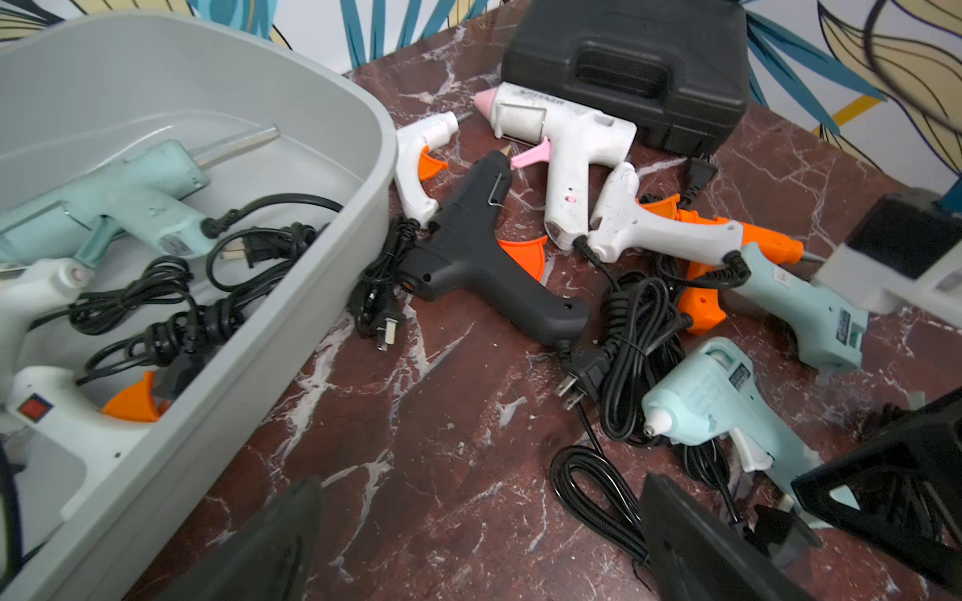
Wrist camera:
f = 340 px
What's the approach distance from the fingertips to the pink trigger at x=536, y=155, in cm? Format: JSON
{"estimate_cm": 27.8}
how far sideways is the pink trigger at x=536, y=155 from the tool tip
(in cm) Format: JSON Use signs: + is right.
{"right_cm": 5.3}
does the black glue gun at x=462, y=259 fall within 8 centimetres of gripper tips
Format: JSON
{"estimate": false}
